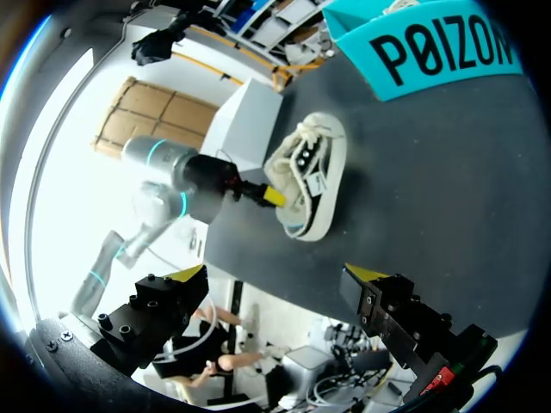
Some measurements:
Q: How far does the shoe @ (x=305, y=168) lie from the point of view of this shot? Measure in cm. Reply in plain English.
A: Looking through the camera, the shoe @ (x=305, y=168) is about 27.9 cm away.
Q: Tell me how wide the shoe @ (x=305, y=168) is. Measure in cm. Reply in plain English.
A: The width of the shoe @ (x=305, y=168) is 13.7 cm.
